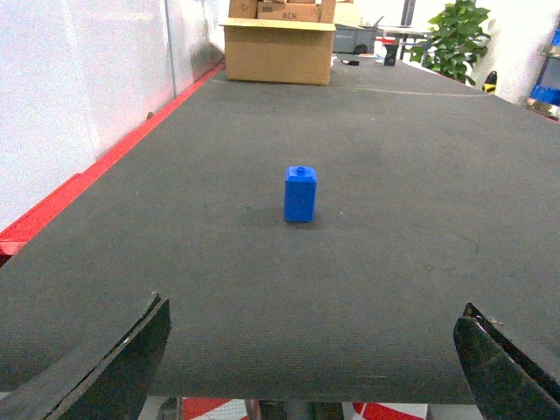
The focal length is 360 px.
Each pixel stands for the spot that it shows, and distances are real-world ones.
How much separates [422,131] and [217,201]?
706mm

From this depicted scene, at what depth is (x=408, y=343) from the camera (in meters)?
0.37

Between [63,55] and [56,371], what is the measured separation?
29.02 inches

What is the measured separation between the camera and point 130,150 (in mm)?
785

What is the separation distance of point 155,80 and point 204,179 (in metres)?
0.60

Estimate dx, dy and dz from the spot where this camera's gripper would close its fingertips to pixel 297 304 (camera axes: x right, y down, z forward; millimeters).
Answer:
(4, 75, 300)

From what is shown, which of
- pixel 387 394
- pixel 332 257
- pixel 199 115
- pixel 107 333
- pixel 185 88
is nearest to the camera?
pixel 107 333

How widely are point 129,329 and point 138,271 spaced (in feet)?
1.25

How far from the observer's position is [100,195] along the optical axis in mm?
598

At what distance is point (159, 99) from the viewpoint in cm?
114.3

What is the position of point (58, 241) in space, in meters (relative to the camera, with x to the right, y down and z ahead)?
(-0.311, 0.030, 0.481)

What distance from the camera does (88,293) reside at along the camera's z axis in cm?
40.2

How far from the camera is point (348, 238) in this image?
1.704 ft

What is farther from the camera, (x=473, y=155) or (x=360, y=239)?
(x=473, y=155)

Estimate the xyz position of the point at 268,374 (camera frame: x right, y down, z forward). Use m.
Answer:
(-0.018, 0.153, 0.345)

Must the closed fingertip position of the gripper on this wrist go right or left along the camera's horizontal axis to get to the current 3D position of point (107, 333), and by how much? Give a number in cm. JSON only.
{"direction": "left", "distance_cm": 5.0}

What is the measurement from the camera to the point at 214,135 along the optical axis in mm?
913

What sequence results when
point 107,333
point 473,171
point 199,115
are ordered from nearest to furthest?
point 107,333, point 473,171, point 199,115

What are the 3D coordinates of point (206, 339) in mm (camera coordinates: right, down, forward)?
(-81, 123, 360)

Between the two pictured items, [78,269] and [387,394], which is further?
[78,269]

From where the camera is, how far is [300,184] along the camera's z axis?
0.52m

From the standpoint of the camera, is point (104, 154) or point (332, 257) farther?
point (104, 154)

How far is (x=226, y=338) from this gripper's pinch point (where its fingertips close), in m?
0.29

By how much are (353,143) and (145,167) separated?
19.60 inches

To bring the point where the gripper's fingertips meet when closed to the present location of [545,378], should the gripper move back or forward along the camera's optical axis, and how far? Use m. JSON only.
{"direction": "back", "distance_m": 0.026}

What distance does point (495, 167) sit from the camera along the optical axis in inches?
31.88

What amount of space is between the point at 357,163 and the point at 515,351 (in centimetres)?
73.3
